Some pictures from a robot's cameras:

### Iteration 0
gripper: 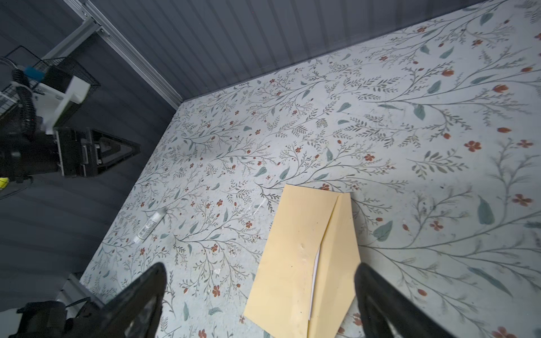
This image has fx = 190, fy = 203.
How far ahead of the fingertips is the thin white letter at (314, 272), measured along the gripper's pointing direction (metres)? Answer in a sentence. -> Along the tool axis, the thin white letter at (314, 272) sits beyond the tool tip by 0.122 m.

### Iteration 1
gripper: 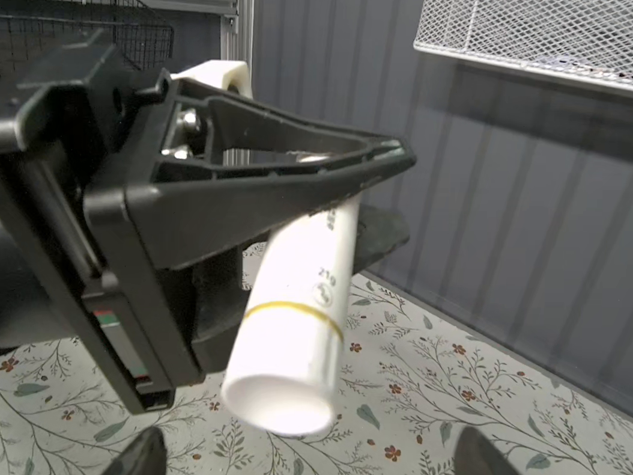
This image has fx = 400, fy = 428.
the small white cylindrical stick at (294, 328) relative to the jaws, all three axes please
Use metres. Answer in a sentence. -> Seen from the gripper's frame, the fingertips reach the small white cylindrical stick at (294, 328) by moving 0.003 m to the left, 0.029 m up and 0.005 m forward.
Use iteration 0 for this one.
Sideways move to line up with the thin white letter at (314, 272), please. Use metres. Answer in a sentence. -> The lateral move that lines the hand up with the thin white letter at (314, 272) is 0.083 m to the right.

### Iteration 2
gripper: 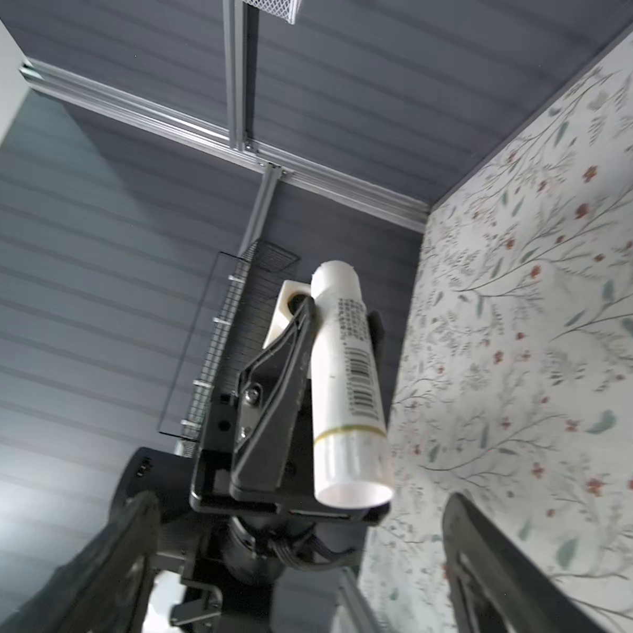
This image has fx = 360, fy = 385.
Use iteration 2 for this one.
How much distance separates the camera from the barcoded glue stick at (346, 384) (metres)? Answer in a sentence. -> The distance between the lens and the barcoded glue stick at (346, 384) is 0.121 m.
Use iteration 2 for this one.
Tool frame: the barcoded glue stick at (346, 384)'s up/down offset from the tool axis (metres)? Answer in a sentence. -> In the wrist view, the vertical jog that puts the tool tip in line with the barcoded glue stick at (346, 384) is 0.012 m up.
